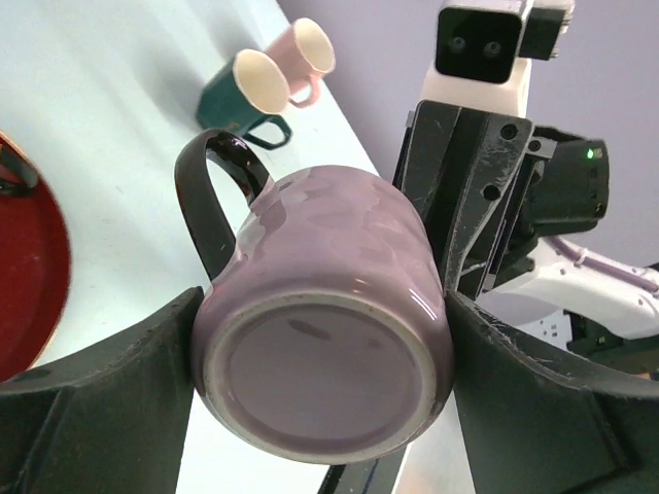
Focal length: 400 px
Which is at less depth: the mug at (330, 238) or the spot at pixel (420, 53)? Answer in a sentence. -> For the mug at (330, 238) versus the spot at pixel (420, 53), closer to the camera is the mug at (330, 238).
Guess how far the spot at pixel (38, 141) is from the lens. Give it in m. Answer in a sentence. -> The z-distance from the camera to the spot at pixel (38, 141) is 0.391 meters.
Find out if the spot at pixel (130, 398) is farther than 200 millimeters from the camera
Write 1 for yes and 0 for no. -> 0
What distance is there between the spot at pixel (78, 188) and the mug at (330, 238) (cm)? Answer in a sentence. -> Taking depth into account, the spot at pixel (78, 188) and the mug at (330, 238) are 39.4 centimeters apart.
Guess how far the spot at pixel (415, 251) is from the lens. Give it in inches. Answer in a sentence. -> From where the picture was taken, the spot at pixel (415, 251) is about 4.9 inches away.
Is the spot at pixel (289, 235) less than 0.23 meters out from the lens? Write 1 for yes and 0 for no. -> 1
